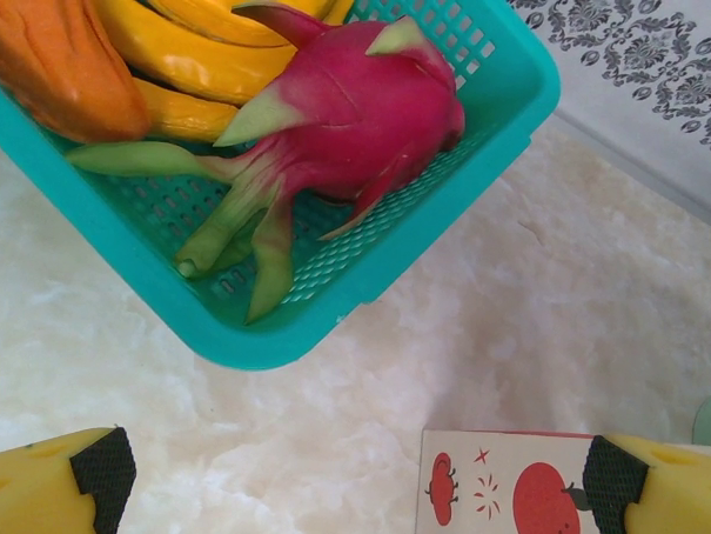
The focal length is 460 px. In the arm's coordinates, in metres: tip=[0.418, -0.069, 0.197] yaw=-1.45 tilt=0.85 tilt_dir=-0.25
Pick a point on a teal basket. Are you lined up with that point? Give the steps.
Teal basket: at (474, 26)
Where the gripper would land if lowered vertically: (232, 446)
Gap right in the image ≈ 0.108 m
Gap up in the image ≈ 0.244 m
Image right, in the arm's axes = (cos(yaw), sin(yaw)) = (cos(-1.45), sin(-1.45)) = (0.121, -0.993)
Image up, in the arm's axes = (-sin(yaw), cos(yaw)) = (0.993, 0.121)
Move = gap right * image right + gap up * image up = 0.108 * (0.121, -0.993) + 0.244 * (0.993, 0.121) = (0.255, -0.078) m
Target = tip + move = (0.418, -0.069) + (0.255, -0.078) = (0.673, -0.147) m
Length of the move = sqrt(0.255^2 + (-0.078)^2) = 0.267 m
Lined up (within 0.02 m)? 0.267 >= 0.02, so no
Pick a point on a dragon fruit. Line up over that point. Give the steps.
Dragon fruit: at (361, 111)
Where the gripper would land if lowered vertically: (232, 446)
Gap right in the image ≈ 0.034 m
Gap up in the image ≈ 0.156 m
Image right, in the arm's axes = (cos(yaw), sin(yaw)) = (cos(-1.45), sin(-1.45)) = (0.121, -0.993)
Image up, in the arm's axes = (-sin(yaw), cos(yaw)) = (0.993, 0.121)
Move = gap right * image right + gap up * image up = 0.034 * (0.121, -0.993) + 0.156 * (0.993, 0.121) = (0.159, -0.015) m
Target = tip + move = (0.418, -0.069) + (0.159, -0.015) = (0.577, -0.084) m
Length of the move = sqrt(0.159^2 + (-0.015)^2) = 0.160 m
Already lined up (within 0.02 m)? 0.160 >= 0.02, so no
